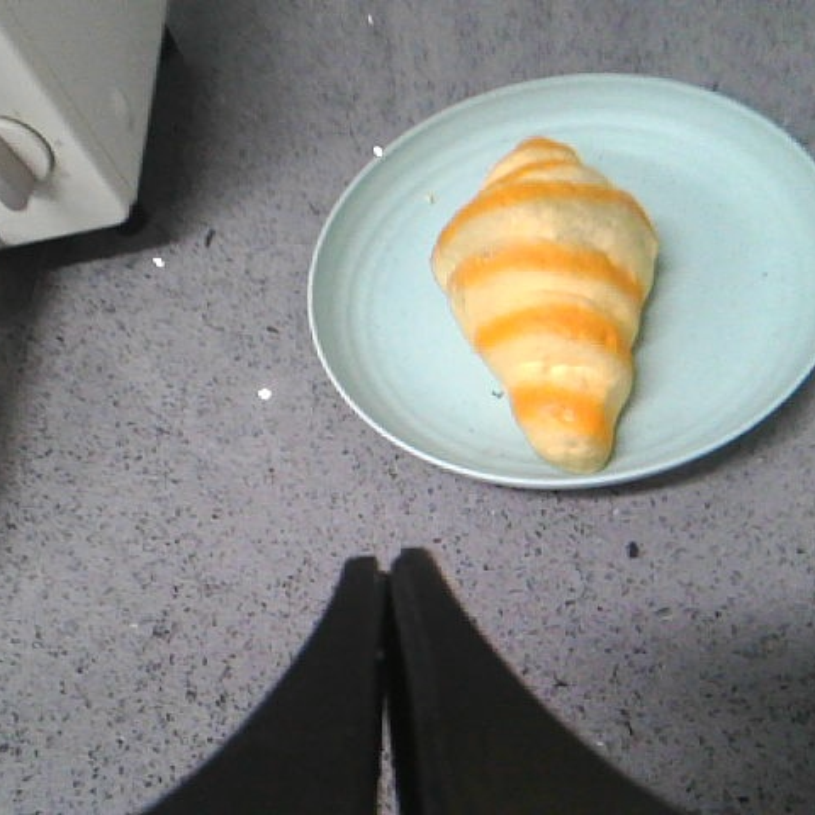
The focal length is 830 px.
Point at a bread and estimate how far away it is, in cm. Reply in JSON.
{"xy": [544, 264], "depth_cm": 29.2}
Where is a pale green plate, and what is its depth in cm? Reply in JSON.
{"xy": [754, 255], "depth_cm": 32.3}
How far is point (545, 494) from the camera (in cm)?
29.5
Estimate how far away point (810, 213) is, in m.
0.31
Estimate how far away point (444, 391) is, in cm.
32.5
